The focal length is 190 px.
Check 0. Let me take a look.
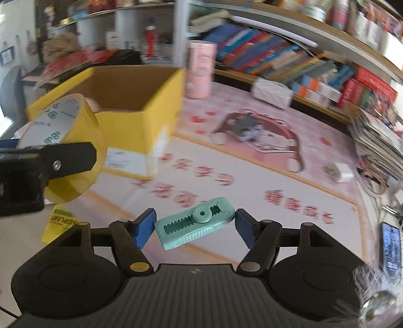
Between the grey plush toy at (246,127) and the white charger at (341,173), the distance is 24 cm.
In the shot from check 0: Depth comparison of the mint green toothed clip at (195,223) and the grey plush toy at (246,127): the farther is the grey plush toy.
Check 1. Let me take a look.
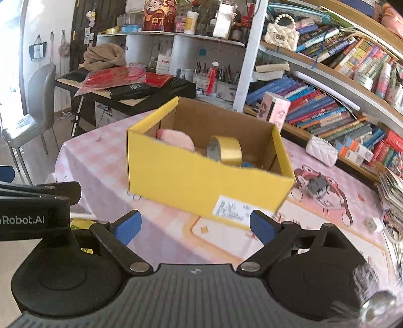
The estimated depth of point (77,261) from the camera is 5 cm.
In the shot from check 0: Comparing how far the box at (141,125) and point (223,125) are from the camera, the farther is point (223,125).
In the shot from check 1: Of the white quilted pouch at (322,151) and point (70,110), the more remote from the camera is point (70,110).
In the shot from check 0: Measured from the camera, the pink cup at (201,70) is 47 cm away.
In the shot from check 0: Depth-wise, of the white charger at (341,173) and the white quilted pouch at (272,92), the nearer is the white charger.
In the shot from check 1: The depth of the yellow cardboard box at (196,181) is 27 cm.
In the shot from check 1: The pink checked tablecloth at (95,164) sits 36 cm from the camera.
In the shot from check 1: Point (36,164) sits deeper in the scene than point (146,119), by 102 cm.
